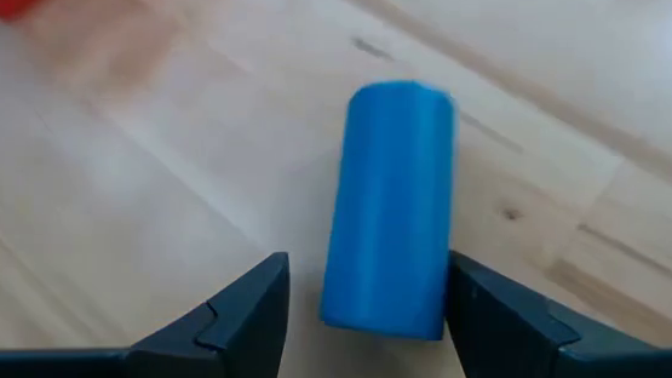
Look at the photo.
Q1. What is the range offset of the spot at pixel (161, 81) behind the spot at pixel (472, 218), in millimetres? Tell me briefly.
A1. That's about 31mm.

Q2. Identify the one closer to the camera: the spot at pixel (303, 270) or the blue cylinder near (391, 206). Tell me briefly.
A2. Closer: the blue cylinder near (391, 206)

Q3. How far off is the spot at pixel (174, 135) from whoever took this picture, in millimetres? Tell me briefly.
A3. It's about 144mm away.

Q4. I need to know if the spot at pixel (380, 108) is closer than 50mm to the camera. (Y/N)
A4. N

Q5. Guess how far the spot at pixel (168, 70) is from the lens. I need it in millimetres. Tell me briefly.
A5. I'd estimate 154mm.

